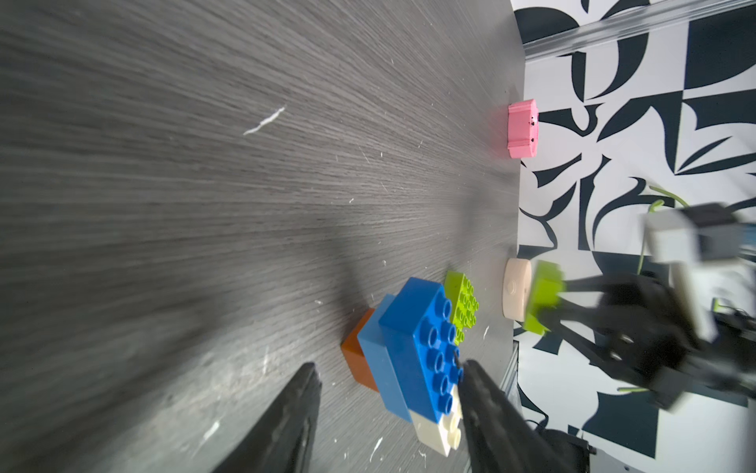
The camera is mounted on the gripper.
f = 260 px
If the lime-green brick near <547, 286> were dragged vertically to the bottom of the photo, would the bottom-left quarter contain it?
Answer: No.
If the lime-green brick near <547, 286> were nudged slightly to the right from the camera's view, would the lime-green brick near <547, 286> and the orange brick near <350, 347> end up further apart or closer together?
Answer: Further apart.
